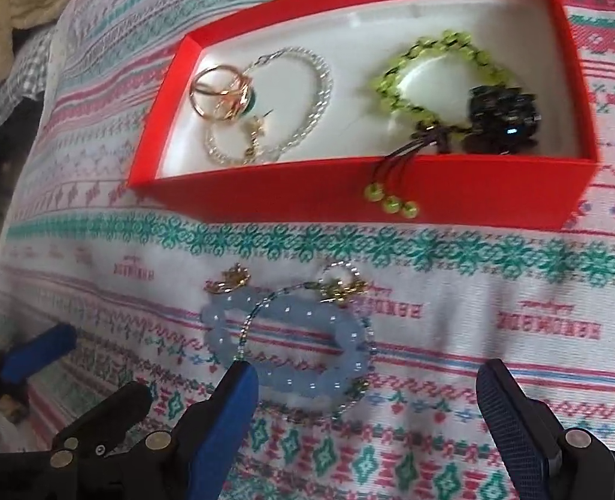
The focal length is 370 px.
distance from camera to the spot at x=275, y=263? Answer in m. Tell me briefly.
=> Maybe 0.175 m.
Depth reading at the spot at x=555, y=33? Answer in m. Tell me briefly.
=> I'd estimate 0.094 m.
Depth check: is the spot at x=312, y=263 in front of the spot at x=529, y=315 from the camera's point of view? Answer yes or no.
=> No.
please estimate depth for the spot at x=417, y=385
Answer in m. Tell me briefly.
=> The camera is 0.134 m from the spot at x=417, y=385.
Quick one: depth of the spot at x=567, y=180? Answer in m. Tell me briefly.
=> Roughly 0.085 m from the viewpoint.
